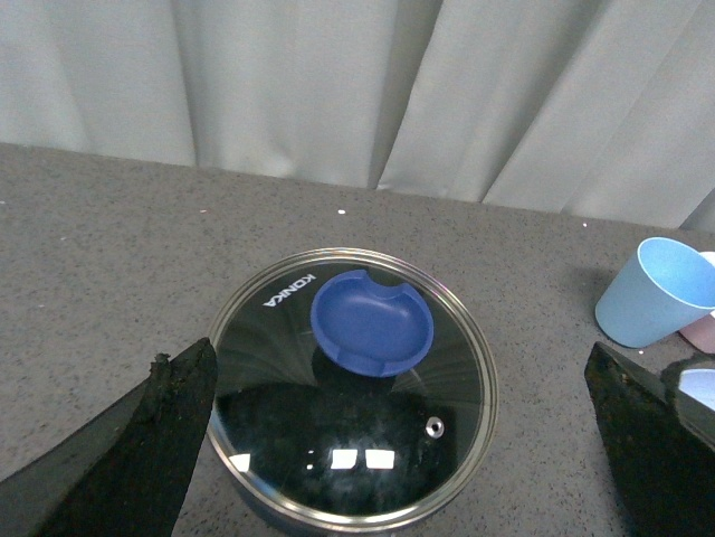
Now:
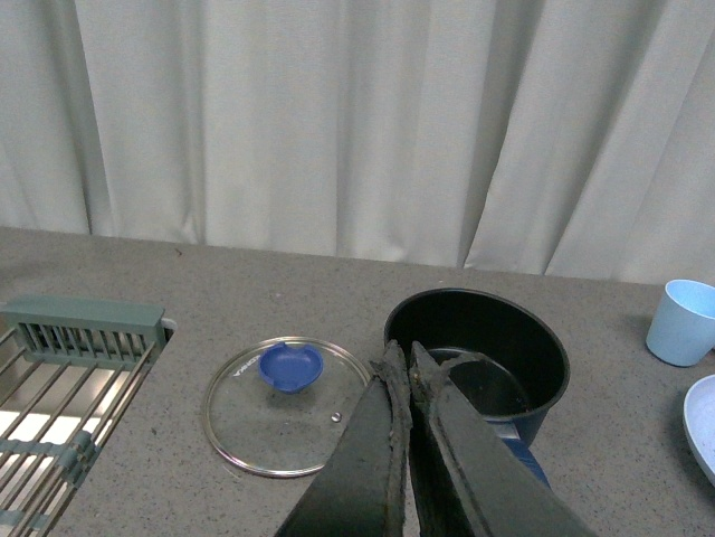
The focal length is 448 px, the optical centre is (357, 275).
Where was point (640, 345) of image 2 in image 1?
[587, 314]
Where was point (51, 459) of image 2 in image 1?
out of view
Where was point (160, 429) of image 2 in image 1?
out of view
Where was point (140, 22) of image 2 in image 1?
out of view
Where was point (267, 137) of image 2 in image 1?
out of view
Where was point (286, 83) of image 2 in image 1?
out of view
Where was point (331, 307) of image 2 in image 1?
[170, 255]
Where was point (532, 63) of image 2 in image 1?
out of view
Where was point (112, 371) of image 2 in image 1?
out of view
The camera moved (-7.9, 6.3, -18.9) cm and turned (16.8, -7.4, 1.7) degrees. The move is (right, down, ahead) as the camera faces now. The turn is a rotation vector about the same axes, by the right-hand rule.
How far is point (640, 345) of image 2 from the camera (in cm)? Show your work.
In image 1: (587, 314)
Lens distortion: small
With the camera's turn undone = (587, 314) rotated by (-16.8, 7.4, -1.7) degrees = (691, 455)
Disparity in y = 455 - 345 = 110 px
Pixels from centre = 455 - 275 = 180 px
Depth = (focal length * move down - pixels from centre * move ahead) / disparity = (448 * 6.3 - 180 * (-18.9)) / 110 = (2822.4 - (-3402)) / 110 = 6224.4 / 110 = 56.6 cm
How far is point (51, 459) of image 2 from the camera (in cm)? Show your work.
In image 1: out of view, so can't triangulate
Depth by eye ≈ 47.1 cm
